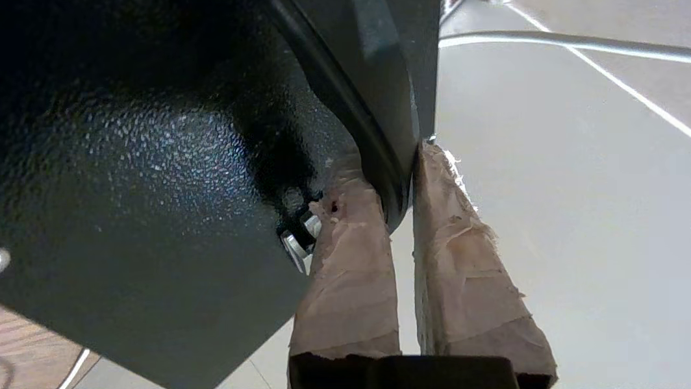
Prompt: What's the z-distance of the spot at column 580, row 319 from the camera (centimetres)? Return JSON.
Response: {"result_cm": 39.6}

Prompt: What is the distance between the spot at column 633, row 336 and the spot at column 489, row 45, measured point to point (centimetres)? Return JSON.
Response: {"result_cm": 34.6}

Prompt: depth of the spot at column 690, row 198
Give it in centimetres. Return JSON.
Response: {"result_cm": 39.7}

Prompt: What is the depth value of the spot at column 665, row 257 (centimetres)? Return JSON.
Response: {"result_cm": 39.8}

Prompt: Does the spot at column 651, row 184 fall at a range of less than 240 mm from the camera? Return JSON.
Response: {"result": false}

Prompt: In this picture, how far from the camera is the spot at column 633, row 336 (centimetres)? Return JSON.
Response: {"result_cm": 38.7}

